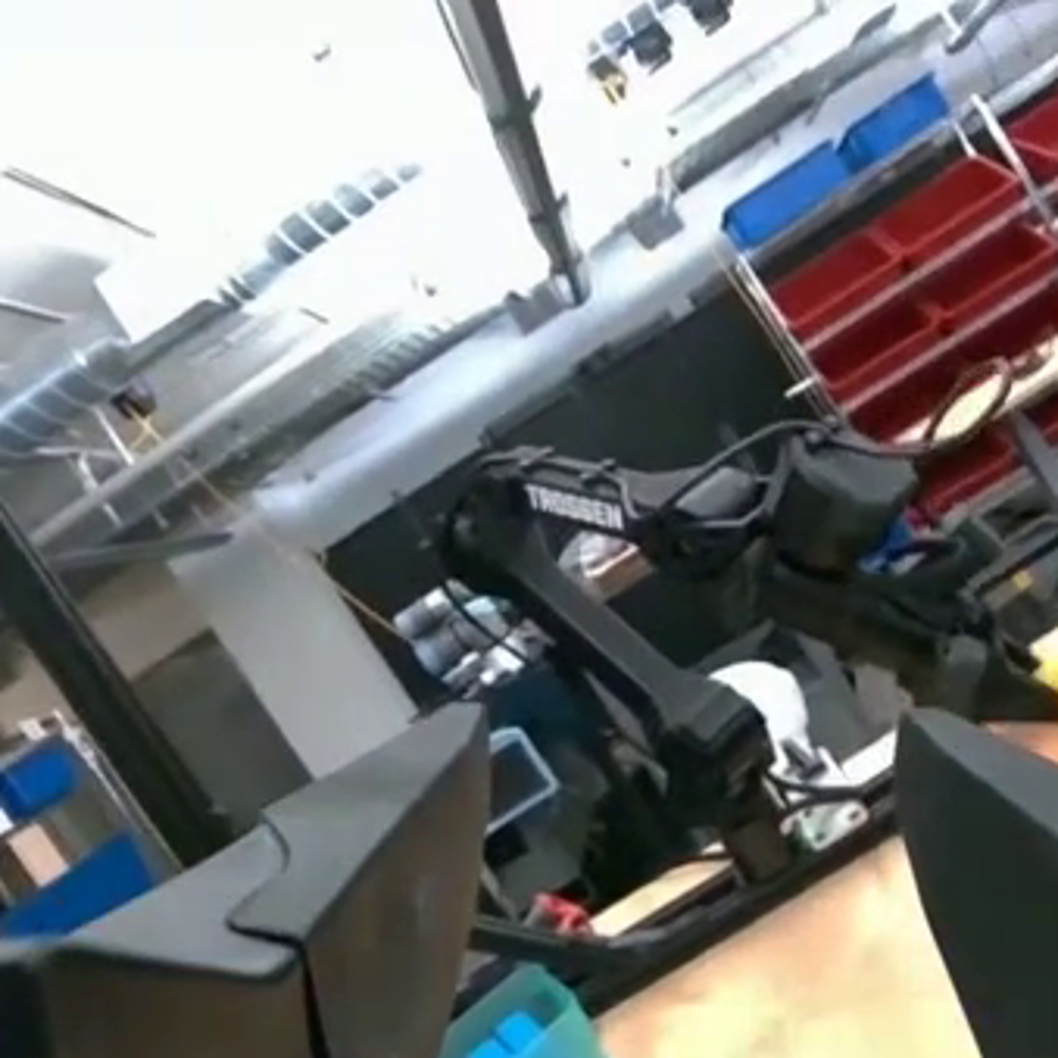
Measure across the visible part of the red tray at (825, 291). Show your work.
Physical size ≈ 51.9 cm
Edges: (784, 317), (888, 248)
Size in the image = √((888 − 784)² + (317 − 248)²) = 125 px
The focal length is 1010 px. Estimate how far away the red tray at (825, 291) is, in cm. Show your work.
Depth = focal length × physical size / size in the image = 1010 × 51.9 / 125 = 419.4 cm
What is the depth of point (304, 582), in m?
5.129
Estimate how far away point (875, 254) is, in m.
4.251
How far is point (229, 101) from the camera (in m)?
3.311
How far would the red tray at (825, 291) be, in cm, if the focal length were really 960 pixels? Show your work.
Depth = focal length × physical size / size in the image = 960 × 51.9 / 125 = 398.6 cm
